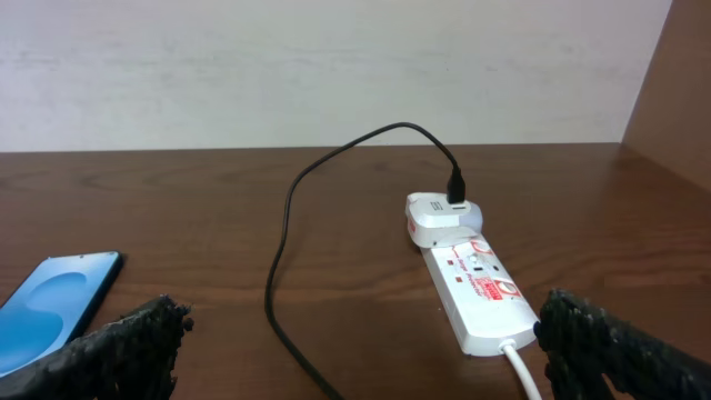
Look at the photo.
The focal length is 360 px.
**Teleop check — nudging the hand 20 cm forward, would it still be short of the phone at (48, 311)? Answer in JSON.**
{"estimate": false}

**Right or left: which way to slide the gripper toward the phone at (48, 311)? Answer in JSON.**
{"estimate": "left"}

